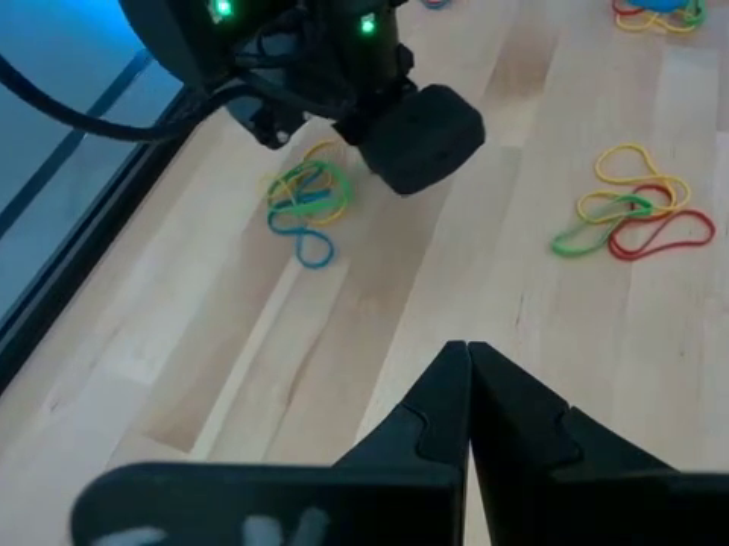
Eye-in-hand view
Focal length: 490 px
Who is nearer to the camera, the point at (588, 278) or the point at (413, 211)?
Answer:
The point at (588, 278)
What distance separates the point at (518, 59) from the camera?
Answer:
445 mm
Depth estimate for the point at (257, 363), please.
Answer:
329 mm
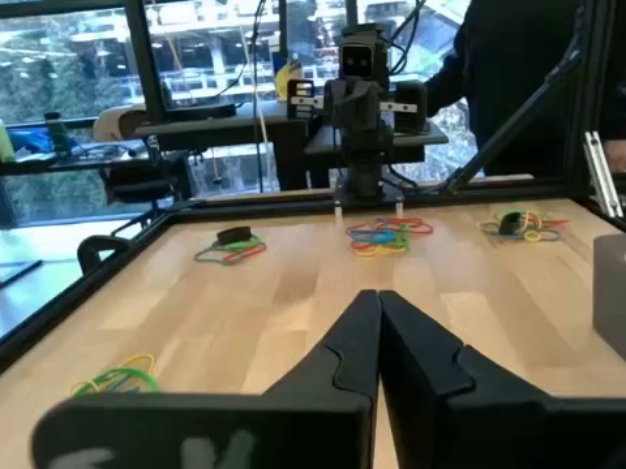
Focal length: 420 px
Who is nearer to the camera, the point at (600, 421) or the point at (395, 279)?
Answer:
The point at (600, 421)
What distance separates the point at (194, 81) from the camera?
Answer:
3000 mm
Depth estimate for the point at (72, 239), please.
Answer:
3604 mm
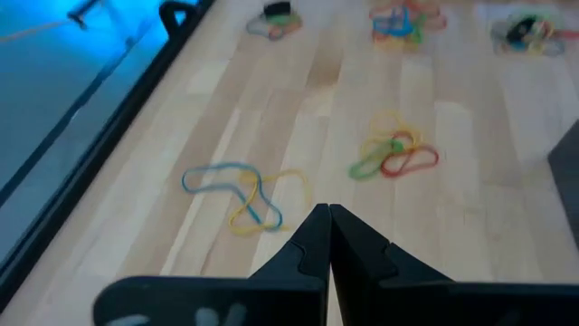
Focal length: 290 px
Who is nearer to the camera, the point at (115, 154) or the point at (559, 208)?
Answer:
The point at (559, 208)
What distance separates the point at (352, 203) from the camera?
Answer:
338 mm
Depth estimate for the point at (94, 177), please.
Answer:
384 mm
